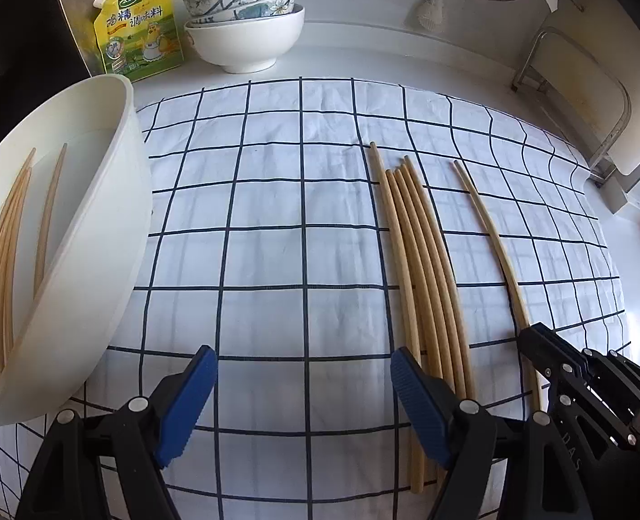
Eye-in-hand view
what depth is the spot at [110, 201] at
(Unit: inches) 3.6in.
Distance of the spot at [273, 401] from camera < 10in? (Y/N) Y.
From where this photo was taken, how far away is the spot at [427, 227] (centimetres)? 17.0cm.
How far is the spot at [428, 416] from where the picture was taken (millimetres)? 76mm.
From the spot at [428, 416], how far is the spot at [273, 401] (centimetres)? 7.8cm.
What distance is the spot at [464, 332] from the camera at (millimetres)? 142mm.
